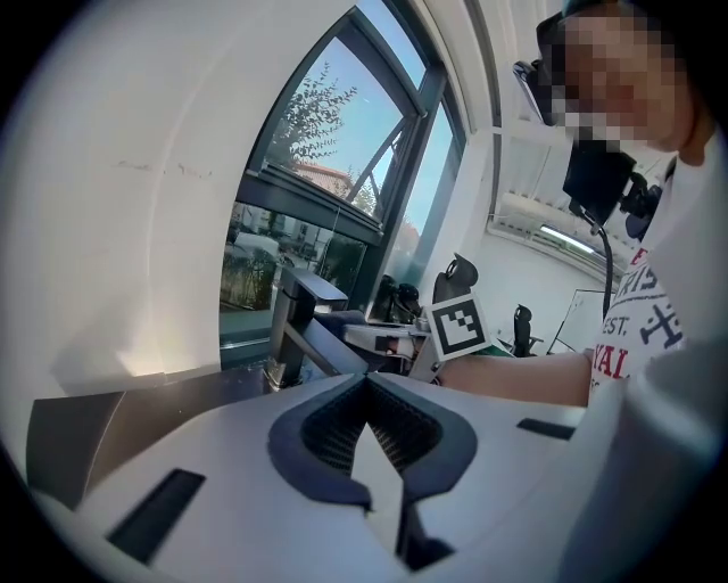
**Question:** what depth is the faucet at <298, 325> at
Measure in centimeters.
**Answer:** 21cm.

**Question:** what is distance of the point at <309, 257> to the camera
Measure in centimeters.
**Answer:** 80cm.

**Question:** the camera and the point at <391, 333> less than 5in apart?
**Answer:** No.

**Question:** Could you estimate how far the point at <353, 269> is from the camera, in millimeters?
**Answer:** 1039mm.

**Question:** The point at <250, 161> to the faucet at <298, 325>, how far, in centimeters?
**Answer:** 46cm.

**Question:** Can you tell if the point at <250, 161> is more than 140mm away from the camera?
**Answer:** Yes.

